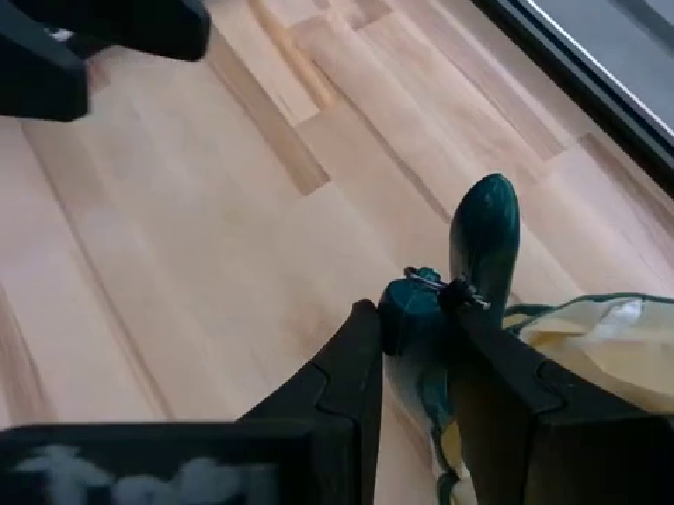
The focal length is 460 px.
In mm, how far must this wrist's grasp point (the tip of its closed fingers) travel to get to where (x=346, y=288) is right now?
188

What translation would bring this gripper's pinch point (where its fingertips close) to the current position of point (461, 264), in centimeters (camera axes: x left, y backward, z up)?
(-1.2, -0.8, 1.5)

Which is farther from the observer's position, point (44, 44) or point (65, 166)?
point (65, 166)

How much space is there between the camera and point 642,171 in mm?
302

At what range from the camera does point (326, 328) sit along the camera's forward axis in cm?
28.8

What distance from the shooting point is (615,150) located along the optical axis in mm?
310

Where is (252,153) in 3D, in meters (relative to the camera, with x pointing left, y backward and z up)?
(0.060, -0.335, 0.071)

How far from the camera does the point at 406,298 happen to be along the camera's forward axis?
0.332 ft

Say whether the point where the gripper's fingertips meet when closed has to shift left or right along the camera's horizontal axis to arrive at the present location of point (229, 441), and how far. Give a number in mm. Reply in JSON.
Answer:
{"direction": "left", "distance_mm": 28}

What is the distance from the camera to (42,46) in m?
0.076

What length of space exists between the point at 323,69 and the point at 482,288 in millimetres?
287

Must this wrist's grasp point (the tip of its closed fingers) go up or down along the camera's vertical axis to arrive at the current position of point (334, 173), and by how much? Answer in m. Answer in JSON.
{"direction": "up", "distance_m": 0.074}

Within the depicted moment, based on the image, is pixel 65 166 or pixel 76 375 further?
pixel 65 166

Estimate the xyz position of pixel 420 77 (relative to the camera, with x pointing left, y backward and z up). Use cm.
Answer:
(-6.4, -34.5, 13.4)

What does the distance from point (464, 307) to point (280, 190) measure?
0.241 meters

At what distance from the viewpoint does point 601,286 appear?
0.916 feet

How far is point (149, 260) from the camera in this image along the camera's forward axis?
1.032ft

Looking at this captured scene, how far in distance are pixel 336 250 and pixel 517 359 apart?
23.5cm

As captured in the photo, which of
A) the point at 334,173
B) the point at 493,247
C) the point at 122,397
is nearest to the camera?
the point at 493,247

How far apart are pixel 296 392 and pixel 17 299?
31.8 centimetres

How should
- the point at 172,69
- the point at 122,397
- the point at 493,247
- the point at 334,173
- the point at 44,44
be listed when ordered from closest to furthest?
the point at 44,44, the point at 493,247, the point at 122,397, the point at 334,173, the point at 172,69

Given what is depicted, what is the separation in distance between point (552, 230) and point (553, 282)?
0.036 metres

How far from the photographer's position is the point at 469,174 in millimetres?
314

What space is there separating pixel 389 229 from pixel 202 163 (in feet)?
0.466

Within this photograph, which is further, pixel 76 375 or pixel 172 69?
pixel 172 69

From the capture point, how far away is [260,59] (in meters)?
0.362

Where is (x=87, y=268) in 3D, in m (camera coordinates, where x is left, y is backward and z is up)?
(0.163, -0.316, -0.011)
